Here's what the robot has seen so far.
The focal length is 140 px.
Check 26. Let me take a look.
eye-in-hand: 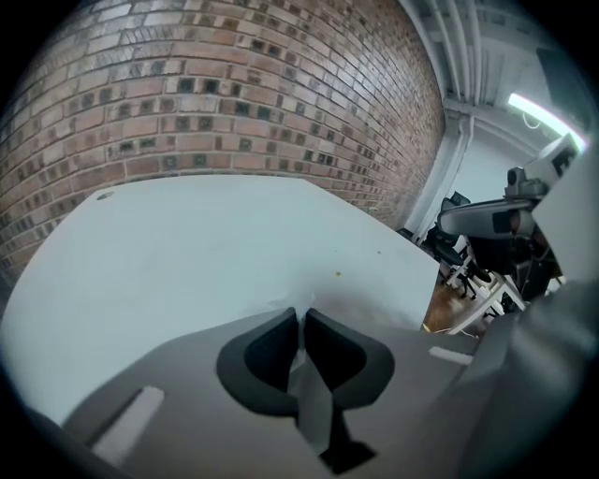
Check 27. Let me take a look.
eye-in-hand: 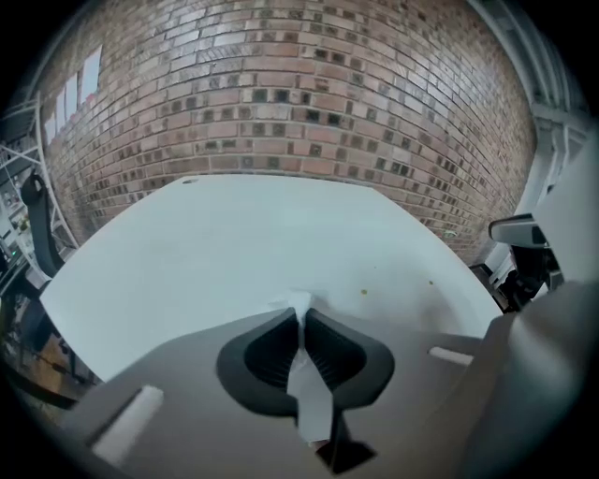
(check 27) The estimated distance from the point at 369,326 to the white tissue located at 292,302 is 7.3 centimetres.
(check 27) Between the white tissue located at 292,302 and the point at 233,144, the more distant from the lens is the point at 233,144.
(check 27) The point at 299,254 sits 17.3 centimetres from the camera.
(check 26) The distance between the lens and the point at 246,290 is 12.2 centimetres.
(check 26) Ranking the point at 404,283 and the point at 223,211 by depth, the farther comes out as the point at 223,211.
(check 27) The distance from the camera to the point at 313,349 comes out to 8.9 centimetres.
